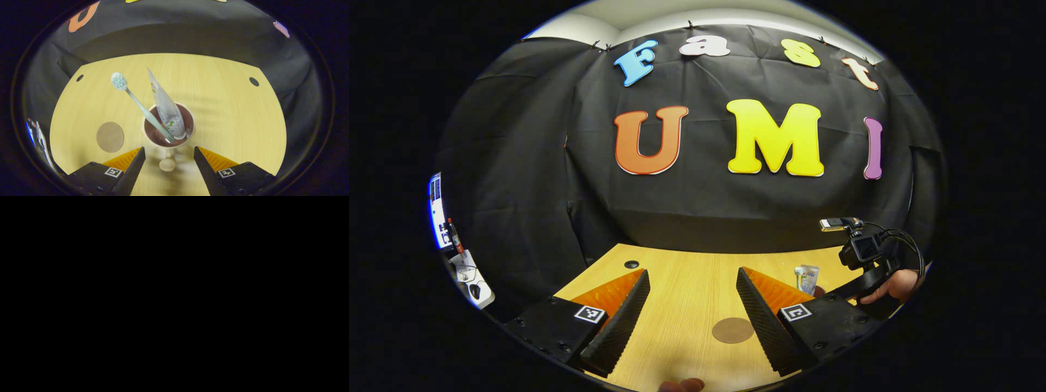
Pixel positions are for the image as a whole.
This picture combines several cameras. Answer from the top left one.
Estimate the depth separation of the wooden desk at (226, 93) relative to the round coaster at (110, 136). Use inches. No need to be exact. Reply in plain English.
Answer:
It's 3 in deeper.
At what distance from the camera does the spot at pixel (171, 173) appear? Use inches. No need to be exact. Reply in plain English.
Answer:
Somewhere near 6 in.
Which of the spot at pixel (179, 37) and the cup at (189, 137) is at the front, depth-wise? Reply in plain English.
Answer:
I'd say the cup at (189, 137).
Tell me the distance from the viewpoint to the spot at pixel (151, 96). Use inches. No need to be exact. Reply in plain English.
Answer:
It's 11 in away.
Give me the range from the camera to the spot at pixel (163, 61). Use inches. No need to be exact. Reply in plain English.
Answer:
Around 15 in.
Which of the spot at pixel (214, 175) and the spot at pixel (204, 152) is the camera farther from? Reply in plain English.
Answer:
The spot at pixel (204, 152) sits farther back.
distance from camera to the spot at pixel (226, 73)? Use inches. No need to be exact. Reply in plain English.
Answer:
Roughly 14 in from the viewpoint.
